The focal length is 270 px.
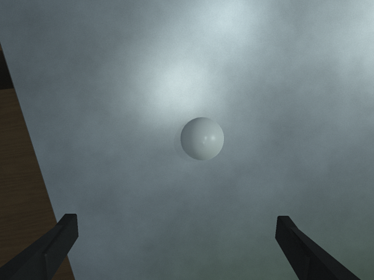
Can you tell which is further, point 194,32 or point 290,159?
point 290,159

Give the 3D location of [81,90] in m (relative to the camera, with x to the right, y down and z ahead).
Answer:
(-0.106, -0.050, 0.272)

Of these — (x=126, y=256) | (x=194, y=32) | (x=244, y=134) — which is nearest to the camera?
(x=194, y=32)

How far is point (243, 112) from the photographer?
286 mm

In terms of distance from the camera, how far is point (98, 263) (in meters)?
0.32

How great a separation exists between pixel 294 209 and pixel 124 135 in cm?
21.3

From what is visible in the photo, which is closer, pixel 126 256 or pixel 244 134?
pixel 244 134

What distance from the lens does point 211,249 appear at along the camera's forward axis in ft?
1.07

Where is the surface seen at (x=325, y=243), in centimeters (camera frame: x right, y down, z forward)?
(16.8, 12.7, 33.1)

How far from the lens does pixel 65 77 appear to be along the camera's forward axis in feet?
0.88

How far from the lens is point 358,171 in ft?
1.01

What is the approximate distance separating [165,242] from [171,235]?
12mm

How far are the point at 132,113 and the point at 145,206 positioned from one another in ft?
0.35

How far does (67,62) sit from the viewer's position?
0.870 ft

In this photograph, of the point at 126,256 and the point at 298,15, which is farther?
the point at 126,256

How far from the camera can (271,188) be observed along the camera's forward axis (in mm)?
309

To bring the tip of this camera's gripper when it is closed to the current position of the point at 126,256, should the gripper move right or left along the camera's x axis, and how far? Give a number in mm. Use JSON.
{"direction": "left", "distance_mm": 67}

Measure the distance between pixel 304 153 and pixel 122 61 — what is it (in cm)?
21.7

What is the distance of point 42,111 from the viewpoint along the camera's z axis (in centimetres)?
27.6

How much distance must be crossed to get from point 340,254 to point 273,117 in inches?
7.77

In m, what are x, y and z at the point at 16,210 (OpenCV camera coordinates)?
(-0.707, 0.292, 1.130)

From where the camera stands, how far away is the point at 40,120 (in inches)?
10.94

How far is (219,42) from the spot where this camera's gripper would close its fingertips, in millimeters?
196

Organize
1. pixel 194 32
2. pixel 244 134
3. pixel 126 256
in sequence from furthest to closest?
pixel 126 256, pixel 244 134, pixel 194 32

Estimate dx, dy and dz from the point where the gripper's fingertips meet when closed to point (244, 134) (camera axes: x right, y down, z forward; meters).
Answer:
(0.067, -0.049, 0.158)

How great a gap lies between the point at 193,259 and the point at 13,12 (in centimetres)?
32.2
